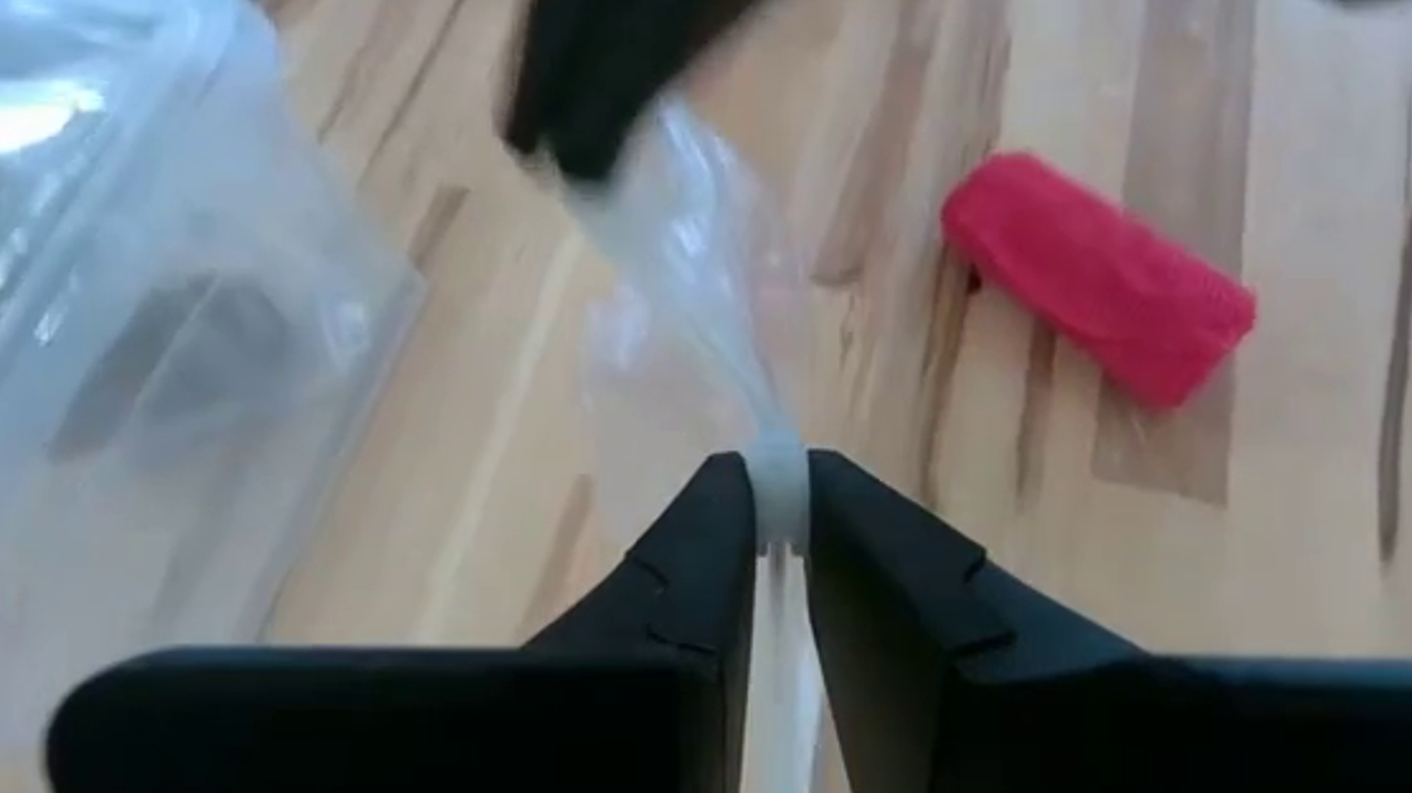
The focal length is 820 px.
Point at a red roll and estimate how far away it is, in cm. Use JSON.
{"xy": [1152, 310], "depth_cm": 27.7}
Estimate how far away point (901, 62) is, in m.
0.378
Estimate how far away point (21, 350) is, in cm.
20.5
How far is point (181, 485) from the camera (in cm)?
36.0
